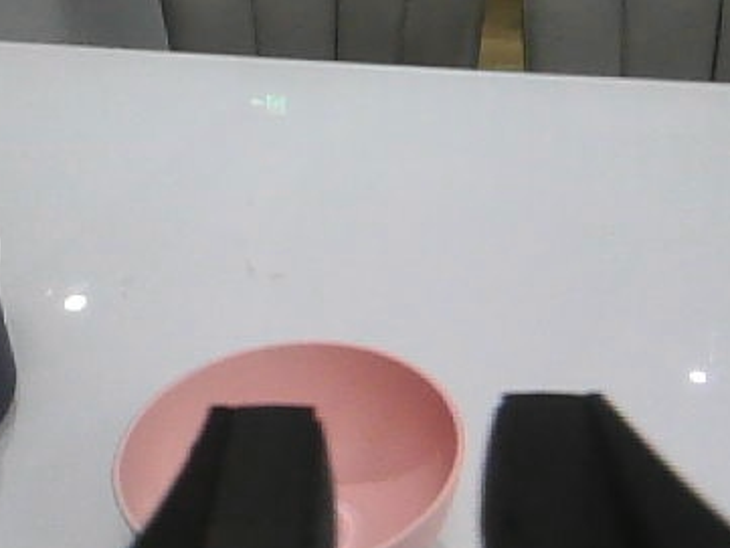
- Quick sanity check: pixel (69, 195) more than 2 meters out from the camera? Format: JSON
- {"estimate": false}
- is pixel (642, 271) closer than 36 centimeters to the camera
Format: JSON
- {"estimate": false}
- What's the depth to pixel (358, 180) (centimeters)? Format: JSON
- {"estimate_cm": 73.1}
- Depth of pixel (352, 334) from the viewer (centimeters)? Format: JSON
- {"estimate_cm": 55.9}
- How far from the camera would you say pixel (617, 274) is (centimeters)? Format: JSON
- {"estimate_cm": 60.4}
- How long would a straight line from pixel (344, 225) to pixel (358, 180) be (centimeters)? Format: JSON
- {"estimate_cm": 7.0}
